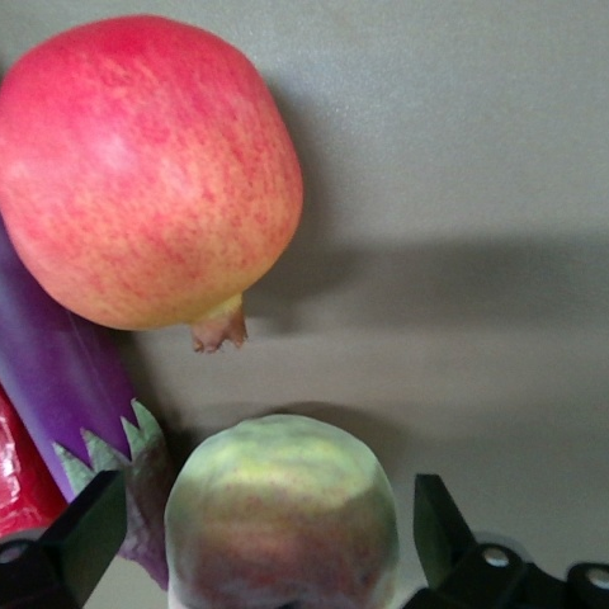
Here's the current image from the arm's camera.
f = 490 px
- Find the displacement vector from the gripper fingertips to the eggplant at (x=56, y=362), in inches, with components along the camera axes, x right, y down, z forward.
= (-2.7, -1.7, -0.3)
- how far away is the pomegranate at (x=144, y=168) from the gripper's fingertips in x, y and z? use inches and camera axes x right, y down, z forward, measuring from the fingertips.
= (-0.8, -3.4, -2.6)
